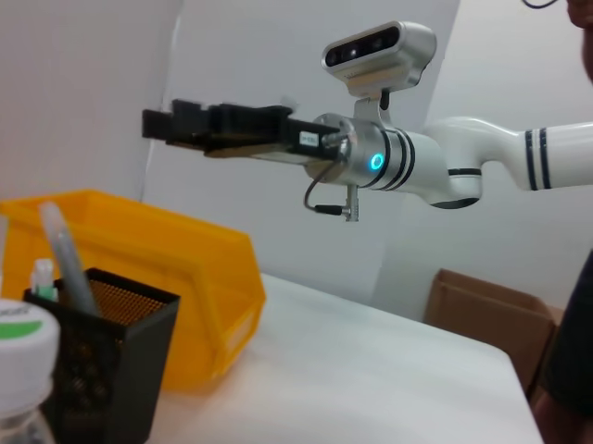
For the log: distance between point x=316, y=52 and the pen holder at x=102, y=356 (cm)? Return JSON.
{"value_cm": 61.3}

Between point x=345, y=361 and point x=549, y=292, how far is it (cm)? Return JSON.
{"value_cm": 241.1}

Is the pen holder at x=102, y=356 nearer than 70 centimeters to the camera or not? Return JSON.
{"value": true}

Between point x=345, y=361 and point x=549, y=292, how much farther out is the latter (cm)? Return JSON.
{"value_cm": 209.7}

